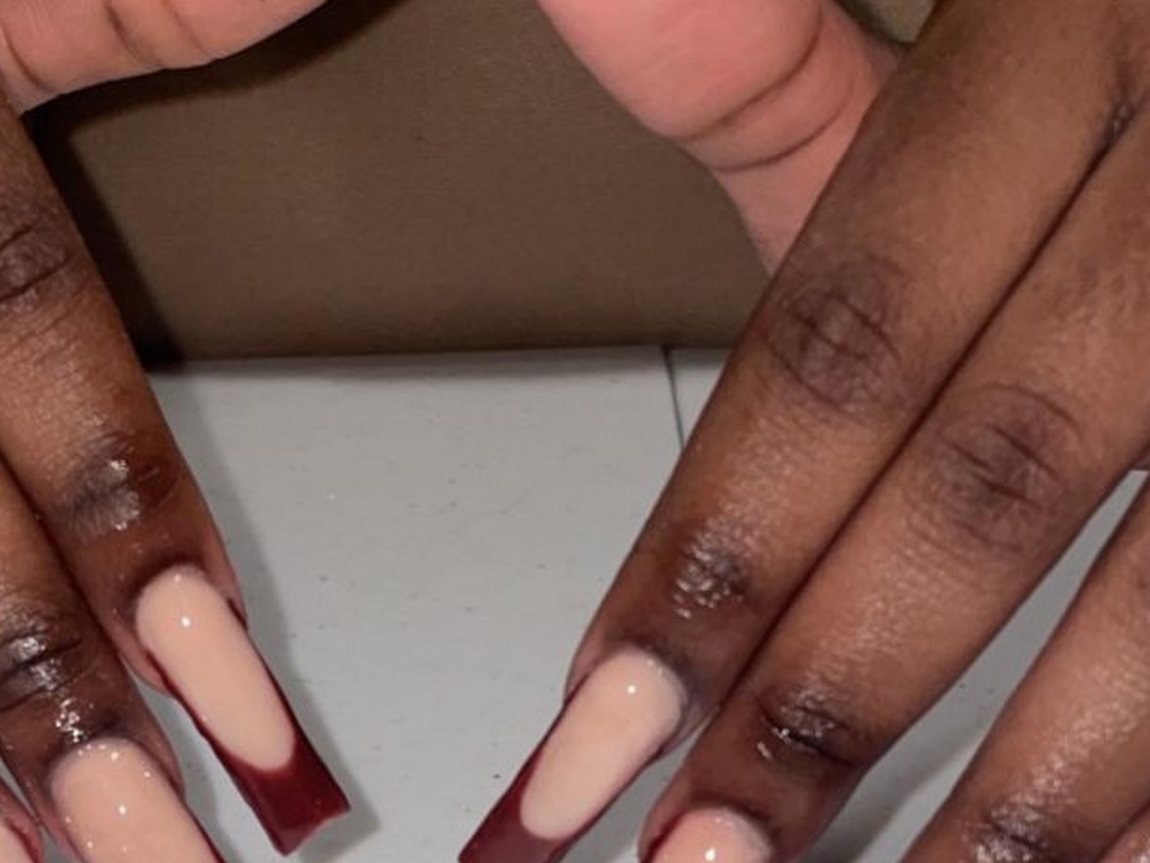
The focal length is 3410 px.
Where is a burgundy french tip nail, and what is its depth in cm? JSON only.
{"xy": [237, 704], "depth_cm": 30.4}
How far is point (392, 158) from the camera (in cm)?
39.2
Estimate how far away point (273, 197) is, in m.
0.398
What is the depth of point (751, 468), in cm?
29.5
